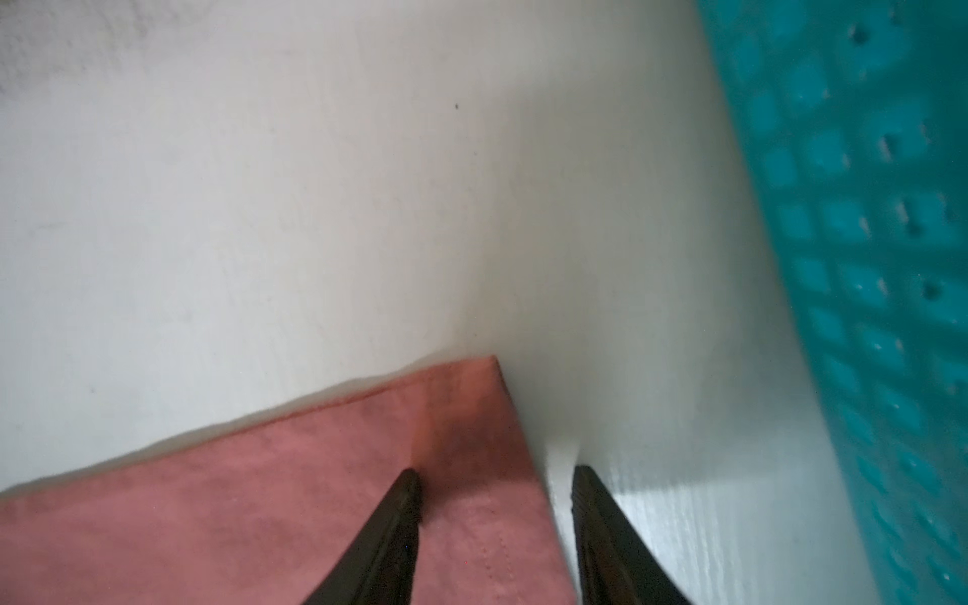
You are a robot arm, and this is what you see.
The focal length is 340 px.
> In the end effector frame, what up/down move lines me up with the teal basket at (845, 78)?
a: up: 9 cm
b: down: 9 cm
a
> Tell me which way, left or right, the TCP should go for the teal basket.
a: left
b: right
b
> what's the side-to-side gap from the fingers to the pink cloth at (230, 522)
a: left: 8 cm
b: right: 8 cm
a
